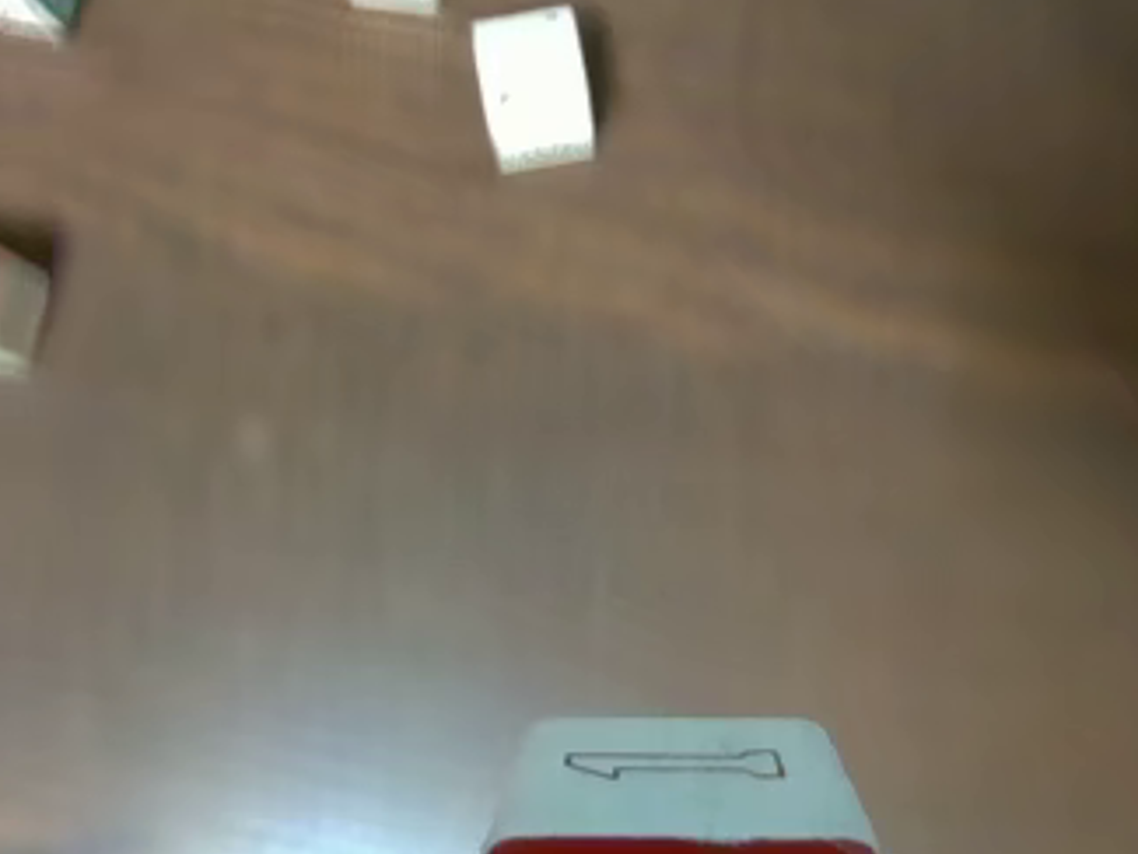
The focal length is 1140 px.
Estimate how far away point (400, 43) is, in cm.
36.4
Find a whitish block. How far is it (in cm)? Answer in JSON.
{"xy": [523, 43], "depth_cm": 33.2}
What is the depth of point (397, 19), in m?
0.365
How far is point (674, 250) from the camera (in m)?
0.358
